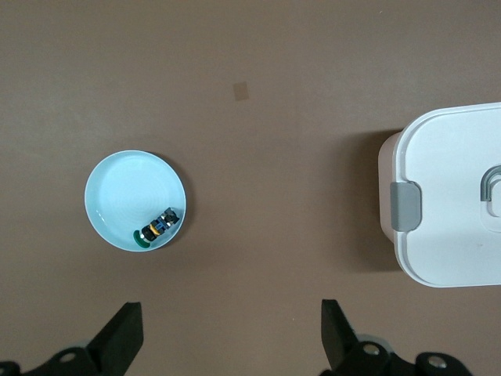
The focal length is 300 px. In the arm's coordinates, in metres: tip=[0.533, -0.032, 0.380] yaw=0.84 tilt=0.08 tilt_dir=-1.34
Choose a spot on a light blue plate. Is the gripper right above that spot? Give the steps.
Light blue plate: at (133, 184)
Going straight down, the gripper lands at: (257, 192)
Offset right in the picture ~ -0.226 m
Offset up in the picture ~ 0.019 m
Picture right, in the arm's axes = (cos(yaw), sin(yaw)) = (cos(0.84), sin(0.84)) = (0.667, 0.745)
Picture up, in the arm's axes = (-sin(yaw), cos(yaw)) = (-0.745, 0.667)
Move = offset right * picture right + offset up * picture up = -0.226 * (0.667, 0.745) + 0.019 * (-0.745, 0.667) = (-0.165, -0.156) m
New position = tip + move = (0.533, -0.032) + (-0.165, -0.156) = (0.368, -0.188) m
Length of the move = sqrt((-0.165)**2 + (-0.156)**2) = 0.227 m
Lined up (within 0.02 m)? 0.227 >= 0.02, so no
